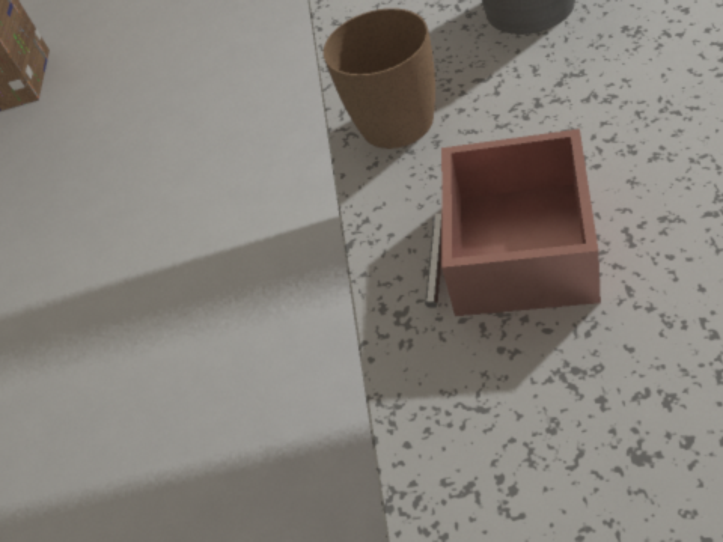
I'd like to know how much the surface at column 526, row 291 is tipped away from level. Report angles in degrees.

90 degrees

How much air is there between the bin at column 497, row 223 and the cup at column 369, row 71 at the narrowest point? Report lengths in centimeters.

6 cm

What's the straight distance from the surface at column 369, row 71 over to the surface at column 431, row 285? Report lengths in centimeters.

20 cm

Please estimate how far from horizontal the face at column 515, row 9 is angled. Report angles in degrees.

84 degrees

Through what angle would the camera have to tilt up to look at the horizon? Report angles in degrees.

48 degrees

